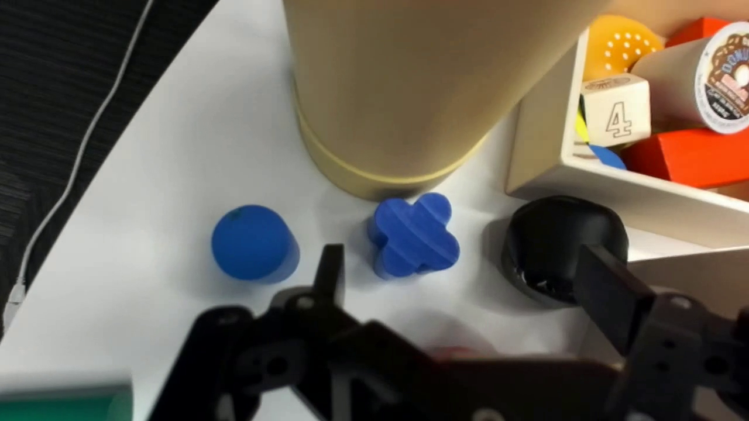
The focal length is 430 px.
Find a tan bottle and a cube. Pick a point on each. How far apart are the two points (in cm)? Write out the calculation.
Tan bottle: at (404, 88), depth ≈ 11.2 cm
Cube: at (616, 111), depth ≈ 22.0 cm
Difference across the image ≈ 11.7 cm
Depth difference = 22.0 − 11.2 = 10.8 cm
Distance = √(difference across the image² + depth difference²) = √(11.7² + 10.8²) = 15.9 cm
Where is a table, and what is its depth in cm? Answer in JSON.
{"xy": [188, 164], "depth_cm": 23.0}
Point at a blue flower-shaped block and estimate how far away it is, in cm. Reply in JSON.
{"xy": [417, 235], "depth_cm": 19.5}
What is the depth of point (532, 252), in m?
0.20
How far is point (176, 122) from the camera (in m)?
0.23
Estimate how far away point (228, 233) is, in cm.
15.9
